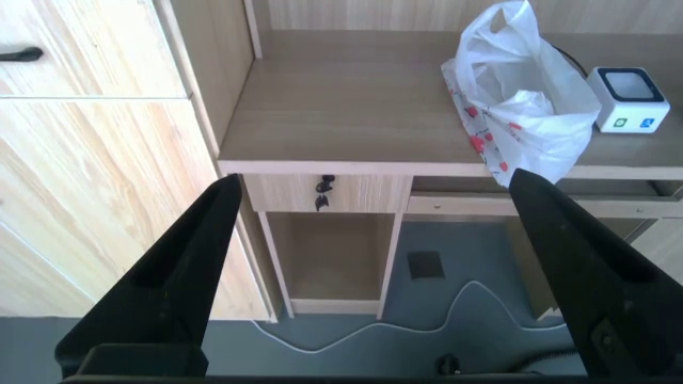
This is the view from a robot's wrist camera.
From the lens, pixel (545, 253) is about 0.105 meters away.
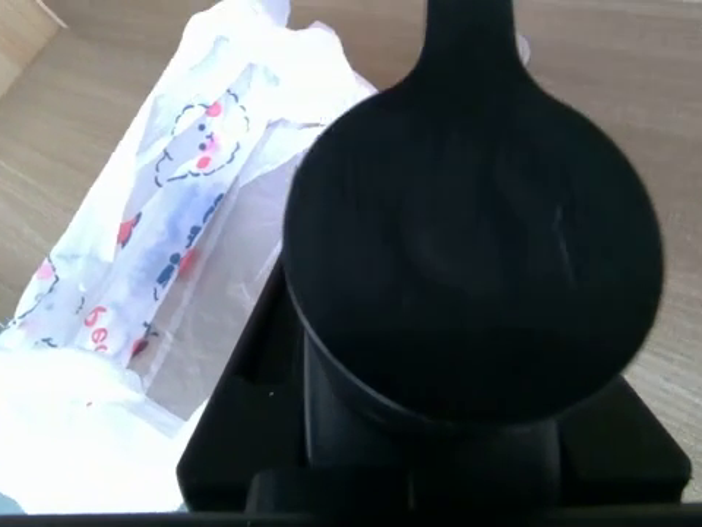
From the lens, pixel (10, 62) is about 0.616 meters away.
